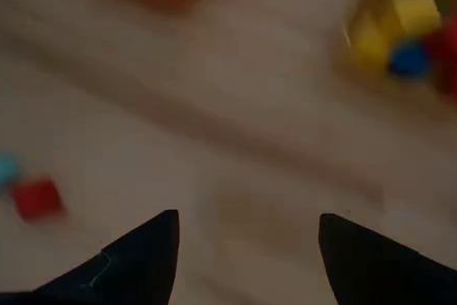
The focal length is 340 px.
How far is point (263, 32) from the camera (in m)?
0.33
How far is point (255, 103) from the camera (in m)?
0.32
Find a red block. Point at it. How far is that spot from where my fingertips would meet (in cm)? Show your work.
Where the fingertips would meet: at (253, 224), depth ≈ 10.9 cm
Red block: at (35, 194), depth ≈ 30.7 cm
Forward = object depth - fingertip depth = 30.7 - 10.9 = 19.8 cm
Right of the fingertips ≈ -18.0 cm
Down from the fingertips ≈ 0.7 cm
Straight-line distance = √(forward² + right² + down²) = √(19.8² + (-18.0)² + 0.7²) = 26.8 cm
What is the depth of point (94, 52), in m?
0.34
